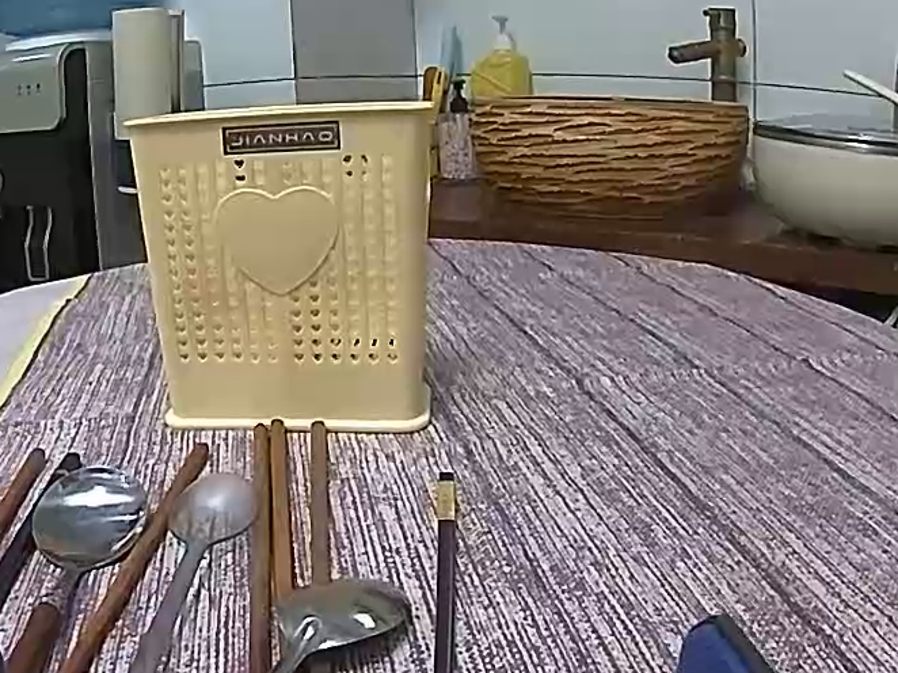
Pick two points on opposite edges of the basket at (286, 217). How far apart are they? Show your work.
True size ≈ 13.0 cm
Edges: (149, 267), (425, 267)
Apparent size = 425 - 149 = 276 px
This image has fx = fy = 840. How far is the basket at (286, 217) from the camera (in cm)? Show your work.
Distance from the camera = focal length * true size / apparent size = 840 * 13.0 / 276 = 39.6 cm
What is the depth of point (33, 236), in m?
1.060
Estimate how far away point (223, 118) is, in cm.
35.6
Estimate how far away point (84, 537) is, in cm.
29.4
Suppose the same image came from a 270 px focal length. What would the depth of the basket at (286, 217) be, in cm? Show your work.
Distance from the camera = focal length * true size / apparent size = 270 * 13.0 / 276 = 12.7 cm
